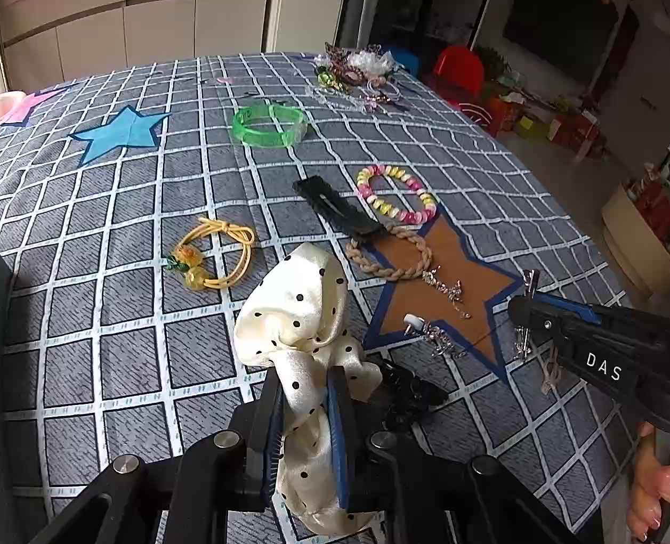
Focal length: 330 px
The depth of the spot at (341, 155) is 297 millimeters.
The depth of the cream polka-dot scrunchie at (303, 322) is 110 millimeters.
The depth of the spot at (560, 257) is 287 millimeters.
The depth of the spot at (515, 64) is 2084 millimeters.
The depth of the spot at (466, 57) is 1401 millimeters.
